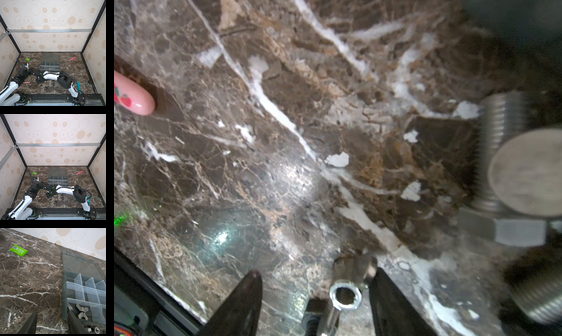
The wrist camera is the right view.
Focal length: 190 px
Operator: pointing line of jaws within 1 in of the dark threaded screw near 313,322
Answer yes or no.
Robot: No
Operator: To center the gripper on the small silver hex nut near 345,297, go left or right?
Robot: To center on the small silver hex nut near 345,297, the arm must translate right.
